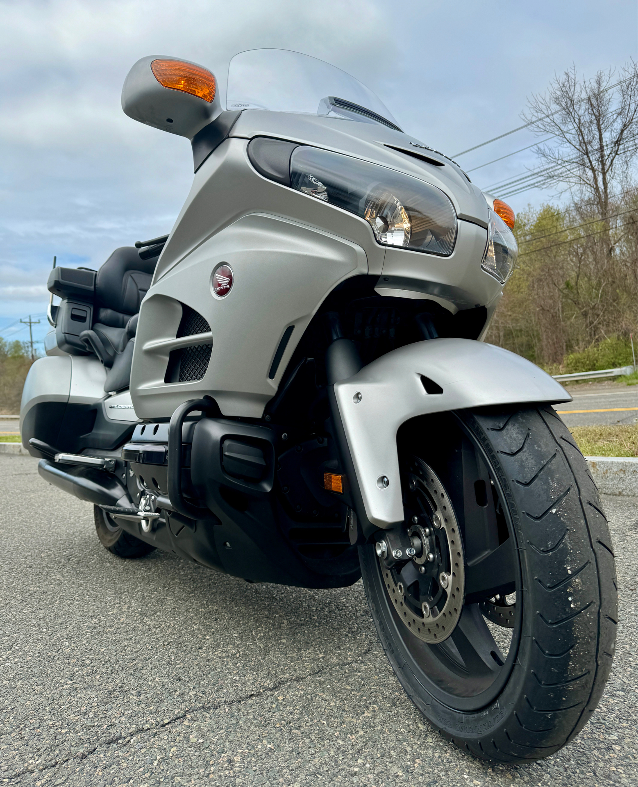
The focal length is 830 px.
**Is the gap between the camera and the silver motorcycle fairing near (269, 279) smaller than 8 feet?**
Yes

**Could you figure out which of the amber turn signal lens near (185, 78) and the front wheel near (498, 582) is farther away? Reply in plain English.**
That's the amber turn signal lens.

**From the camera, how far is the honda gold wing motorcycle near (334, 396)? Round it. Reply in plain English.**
Approximately 5 feet.

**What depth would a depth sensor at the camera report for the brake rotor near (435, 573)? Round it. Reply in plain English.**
Looks like 4 feet.

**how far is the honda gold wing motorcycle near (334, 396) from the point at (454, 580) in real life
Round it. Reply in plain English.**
approx 1 foot

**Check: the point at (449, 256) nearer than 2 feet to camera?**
No

